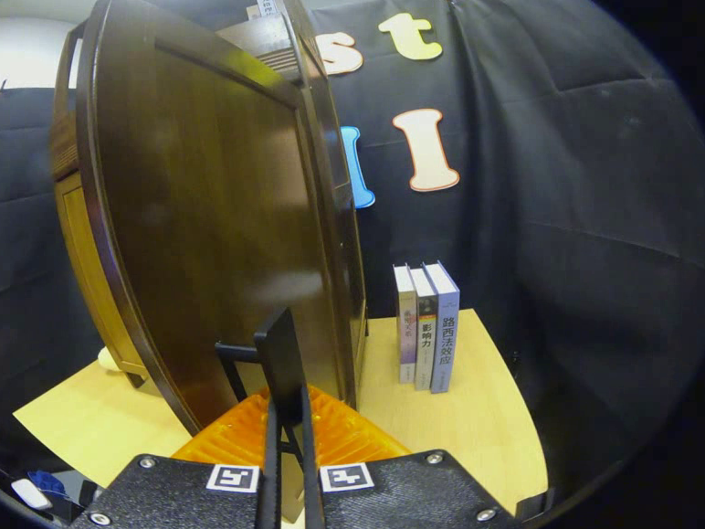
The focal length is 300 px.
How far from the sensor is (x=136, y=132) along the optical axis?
0.268 ft

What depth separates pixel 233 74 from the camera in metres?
0.147

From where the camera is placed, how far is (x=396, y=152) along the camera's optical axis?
89.6 centimetres

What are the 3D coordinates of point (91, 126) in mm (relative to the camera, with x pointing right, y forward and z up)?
(-90, 61, 58)

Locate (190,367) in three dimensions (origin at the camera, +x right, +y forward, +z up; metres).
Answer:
(-0.074, 0.114, -0.057)

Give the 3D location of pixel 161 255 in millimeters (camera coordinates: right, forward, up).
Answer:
(-79, 102, 4)

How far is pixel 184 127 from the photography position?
11.2 cm

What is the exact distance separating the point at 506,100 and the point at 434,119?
275mm

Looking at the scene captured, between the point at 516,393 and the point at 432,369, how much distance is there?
187 millimetres

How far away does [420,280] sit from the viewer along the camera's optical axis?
54.1cm

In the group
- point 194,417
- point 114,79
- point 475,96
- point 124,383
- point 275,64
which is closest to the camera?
point 114,79

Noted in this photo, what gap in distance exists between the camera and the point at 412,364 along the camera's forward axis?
0.533 m

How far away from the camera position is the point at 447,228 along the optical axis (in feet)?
3.097

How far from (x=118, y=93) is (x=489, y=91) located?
103.5 cm

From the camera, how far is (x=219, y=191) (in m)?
0.147

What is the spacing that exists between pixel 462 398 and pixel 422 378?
95 millimetres

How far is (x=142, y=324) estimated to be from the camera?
9.3cm

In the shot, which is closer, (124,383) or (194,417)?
(194,417)

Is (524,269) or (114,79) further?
(524,269)

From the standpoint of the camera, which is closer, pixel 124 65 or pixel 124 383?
pixel 124 65

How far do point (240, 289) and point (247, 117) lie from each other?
5.57 inches

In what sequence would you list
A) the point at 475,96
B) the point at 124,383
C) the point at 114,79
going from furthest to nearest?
the point at 475,96, the point at 124,383, the point at 114,79

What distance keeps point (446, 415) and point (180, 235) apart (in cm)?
51.7
